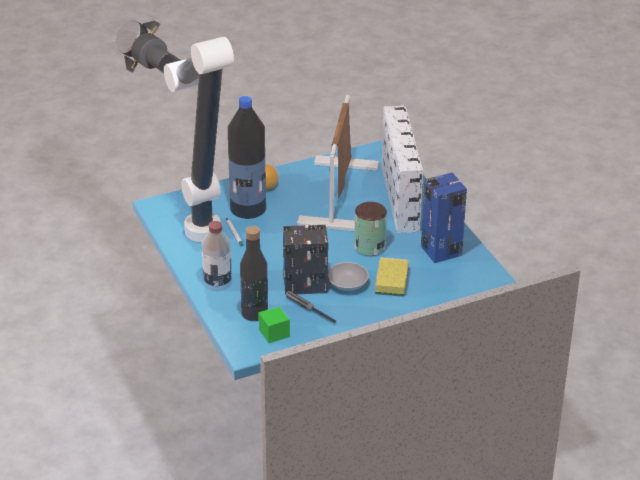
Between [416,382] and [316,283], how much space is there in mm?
373

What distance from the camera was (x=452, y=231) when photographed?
3657mm

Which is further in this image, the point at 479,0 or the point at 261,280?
the point at 479,0

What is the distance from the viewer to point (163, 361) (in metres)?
4.35

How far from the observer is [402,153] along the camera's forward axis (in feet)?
12.25

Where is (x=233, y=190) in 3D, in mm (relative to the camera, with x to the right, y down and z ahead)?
(-206, -118, 3794)

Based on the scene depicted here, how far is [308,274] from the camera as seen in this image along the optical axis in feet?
11.70

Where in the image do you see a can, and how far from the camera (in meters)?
(370, 228), 3.660 meters

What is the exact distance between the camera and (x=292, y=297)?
11.711 feet

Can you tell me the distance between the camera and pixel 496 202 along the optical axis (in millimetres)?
4951

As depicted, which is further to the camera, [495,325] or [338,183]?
[338,183]

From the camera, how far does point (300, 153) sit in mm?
5161

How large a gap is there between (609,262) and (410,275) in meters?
1.24

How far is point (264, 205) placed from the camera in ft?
12.58

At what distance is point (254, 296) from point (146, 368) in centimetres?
93.8

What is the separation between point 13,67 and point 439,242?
7.952 ft

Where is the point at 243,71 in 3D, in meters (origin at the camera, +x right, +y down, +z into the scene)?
(-0.268, -0.589, 5.565)

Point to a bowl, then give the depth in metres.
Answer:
(348, 276), 3.646 metres
